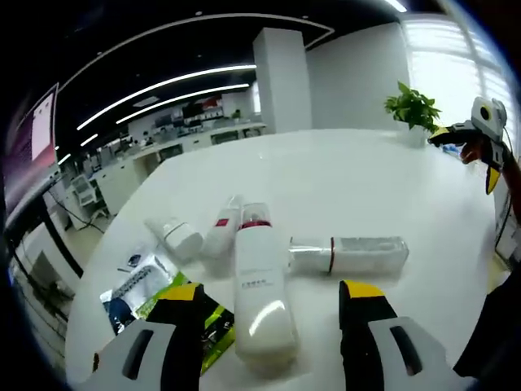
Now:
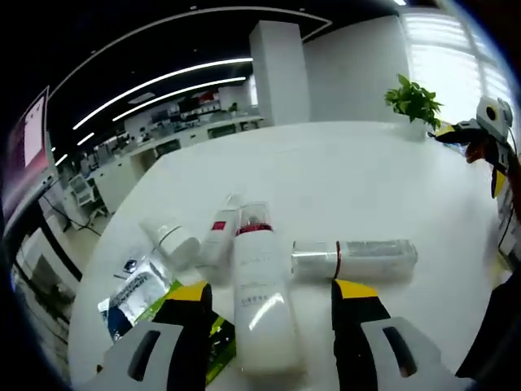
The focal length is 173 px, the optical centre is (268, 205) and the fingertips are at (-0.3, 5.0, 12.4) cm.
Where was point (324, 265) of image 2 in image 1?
[319, 260]
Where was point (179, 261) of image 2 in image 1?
[183, 255]
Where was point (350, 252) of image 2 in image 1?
[343, 248]
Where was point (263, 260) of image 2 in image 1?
[261, 254]
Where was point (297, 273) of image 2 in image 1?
[294, 267]
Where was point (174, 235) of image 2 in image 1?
[179, 230]
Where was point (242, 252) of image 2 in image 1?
[242, 247]
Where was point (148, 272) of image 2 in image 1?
[152, 265]
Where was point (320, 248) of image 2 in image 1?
[315, 244]
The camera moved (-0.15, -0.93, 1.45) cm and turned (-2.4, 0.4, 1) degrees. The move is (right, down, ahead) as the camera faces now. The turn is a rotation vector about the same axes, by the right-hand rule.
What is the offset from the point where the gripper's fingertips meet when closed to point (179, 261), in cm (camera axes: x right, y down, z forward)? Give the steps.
Same point in image 1: (183, 255)
Lens distortion: too large to triangulate
Depth ≈ 16.6 cm
Right of the camera ≈ -9.9 cm
Down from the camera ≈ 6.1 cm
From the fingertips = (right, down, depth) − fingertips = (-9.9, 6.1, 16.6) − (-0.3, 5.0, 12.4) = (-9.6, 1.1, 4.2) cm
Between the fingers? no
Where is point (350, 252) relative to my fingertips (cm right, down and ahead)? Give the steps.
Same point in image 1: (343, 248)
Lens distortion: too large to triangulate
Depth ≈ 13.2 cm
Right of the camera ≈ 6.9 cm
Down from the camera ≈ 4.0 cm
From the fingertips = (right, down, depth) − fingertips = (6.9, 4.0, 13.2) − (-0.3, 5.0, 12.4) = (7.2, -1.0, 0.8) cm
Between the fingers? no
